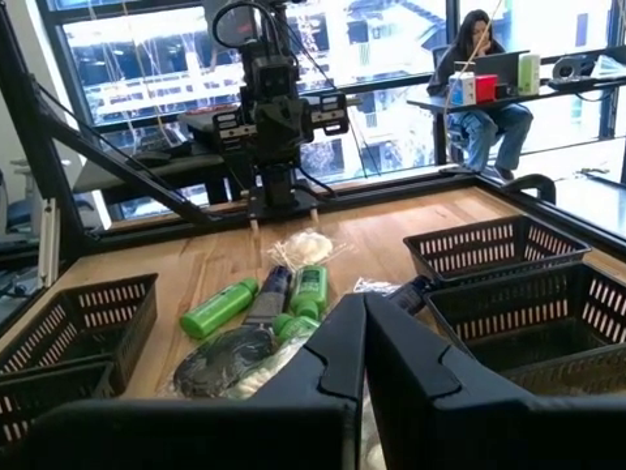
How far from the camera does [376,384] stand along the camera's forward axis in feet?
0.283

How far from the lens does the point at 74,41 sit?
131.59 inches

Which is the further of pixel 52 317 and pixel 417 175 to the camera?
pixel 417 175

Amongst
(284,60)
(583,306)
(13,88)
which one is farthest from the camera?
(13,88)

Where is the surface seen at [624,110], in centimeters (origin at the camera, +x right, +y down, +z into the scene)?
(269.9, -108.1, 354.7)

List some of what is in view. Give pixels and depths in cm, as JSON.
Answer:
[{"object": "green bottle", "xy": [219, 310], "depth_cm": 45.9}, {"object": "grey disc", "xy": [222, 363], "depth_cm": 38.6}]

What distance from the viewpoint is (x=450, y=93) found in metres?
2.345

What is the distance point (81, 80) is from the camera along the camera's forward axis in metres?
3.429

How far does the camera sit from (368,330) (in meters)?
0.085

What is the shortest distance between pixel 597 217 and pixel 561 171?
0.959 m

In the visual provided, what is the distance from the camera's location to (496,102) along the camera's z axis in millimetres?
2248

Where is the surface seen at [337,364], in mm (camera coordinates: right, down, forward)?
(4, 21, 67)

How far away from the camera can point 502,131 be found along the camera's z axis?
114.77 inches

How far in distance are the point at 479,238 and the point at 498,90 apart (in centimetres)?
219.5

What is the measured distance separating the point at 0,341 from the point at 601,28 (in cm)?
452.2

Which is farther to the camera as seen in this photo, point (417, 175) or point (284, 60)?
point (417, 175)

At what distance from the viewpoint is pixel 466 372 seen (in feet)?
0.208

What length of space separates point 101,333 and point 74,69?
11.956 feet
